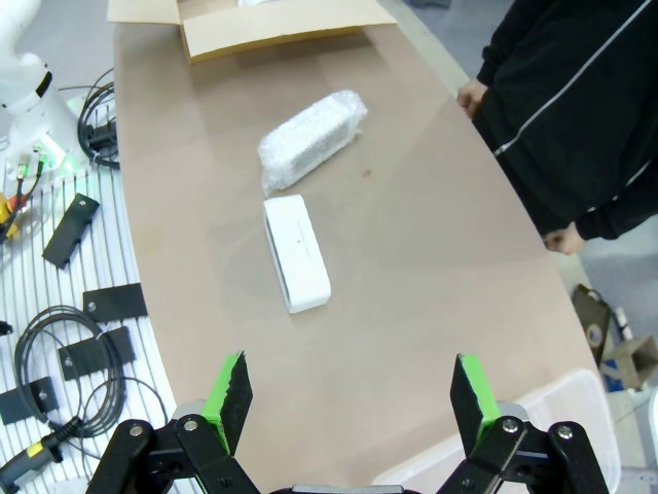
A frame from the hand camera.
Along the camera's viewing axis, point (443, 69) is 188.5 cm out.
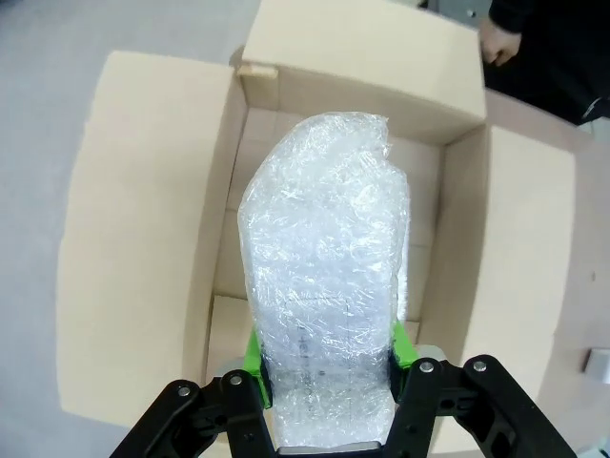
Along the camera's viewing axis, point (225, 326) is 37.7 cm out.
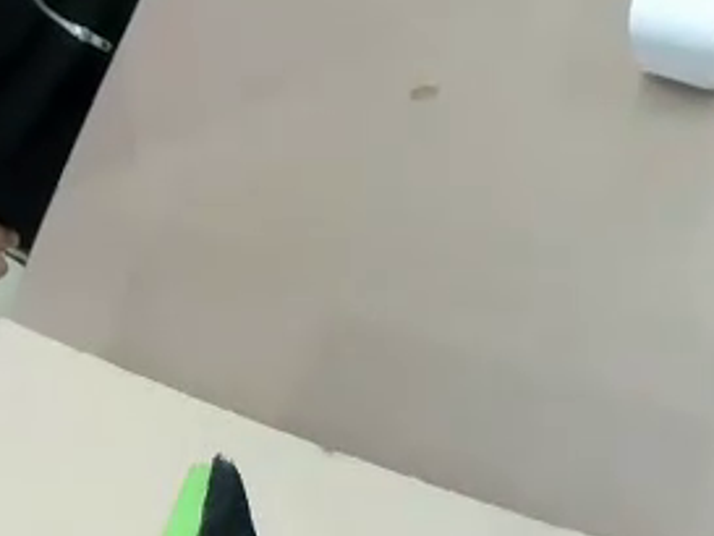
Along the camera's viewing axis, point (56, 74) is 70.2 cm out.
